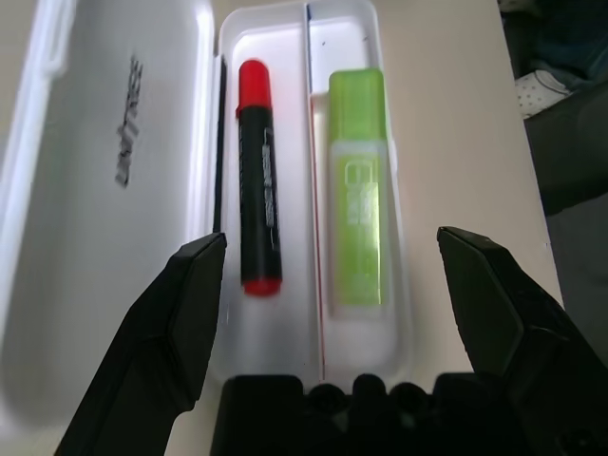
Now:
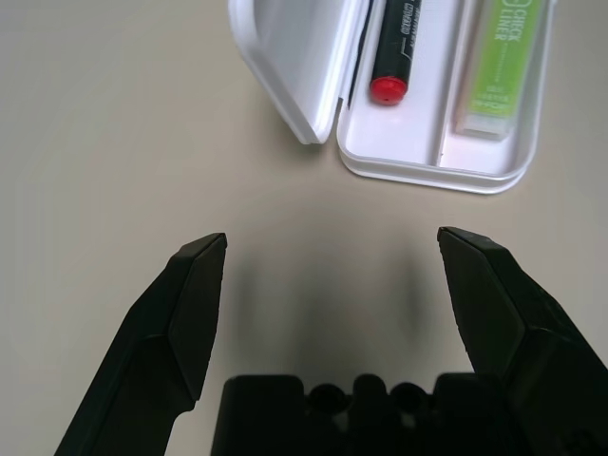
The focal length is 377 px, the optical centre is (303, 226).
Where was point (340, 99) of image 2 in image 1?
hidden
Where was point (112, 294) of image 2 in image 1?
out of view
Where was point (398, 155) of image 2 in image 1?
[281, 358]
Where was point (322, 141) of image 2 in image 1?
hidden
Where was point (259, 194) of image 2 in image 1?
hidden
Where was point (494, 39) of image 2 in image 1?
[347, 224]
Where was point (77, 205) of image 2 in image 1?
out of view
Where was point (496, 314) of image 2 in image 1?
on the gripper
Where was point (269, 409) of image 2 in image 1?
on the gripper
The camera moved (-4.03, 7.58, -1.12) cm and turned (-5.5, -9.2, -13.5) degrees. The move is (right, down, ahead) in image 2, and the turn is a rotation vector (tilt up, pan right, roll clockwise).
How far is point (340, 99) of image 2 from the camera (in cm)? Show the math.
Same point in image 1: hidden, so can't triangulate
Estimated depth: about 18.6 cm
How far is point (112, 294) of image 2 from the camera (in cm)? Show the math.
Same point in image 1: out of view, so can't triangulate
Estimated depth: about 19.5 cm
